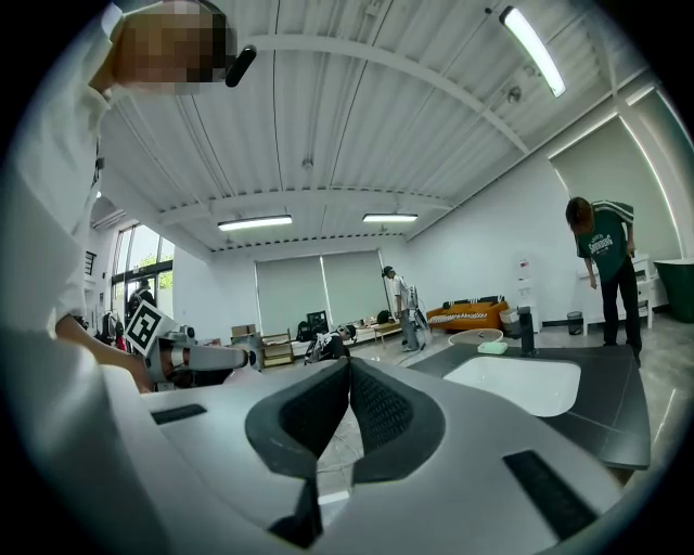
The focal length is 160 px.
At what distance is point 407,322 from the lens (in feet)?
9.419

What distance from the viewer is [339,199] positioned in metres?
2.444

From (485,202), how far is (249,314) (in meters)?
5.737

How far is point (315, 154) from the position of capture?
5.528 ft

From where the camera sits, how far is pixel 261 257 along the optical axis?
151.56 inches

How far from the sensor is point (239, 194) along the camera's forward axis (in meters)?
2.010

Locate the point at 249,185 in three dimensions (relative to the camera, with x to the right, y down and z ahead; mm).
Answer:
(-1416, -1320, 1918)

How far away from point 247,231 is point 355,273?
2.901 m

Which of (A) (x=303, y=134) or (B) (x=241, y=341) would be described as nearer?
(A) (x=303, y=134)

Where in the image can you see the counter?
(612, 417)

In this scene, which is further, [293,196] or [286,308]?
[286,308]

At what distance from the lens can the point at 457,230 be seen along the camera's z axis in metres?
3.289

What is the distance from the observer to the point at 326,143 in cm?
156.2

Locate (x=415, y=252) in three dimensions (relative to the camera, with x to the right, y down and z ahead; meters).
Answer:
(2.010, -0.832, 4.777)

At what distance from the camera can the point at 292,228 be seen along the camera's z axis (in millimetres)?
3412

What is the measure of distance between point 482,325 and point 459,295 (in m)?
1.254

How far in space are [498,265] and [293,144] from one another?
150.11 inches
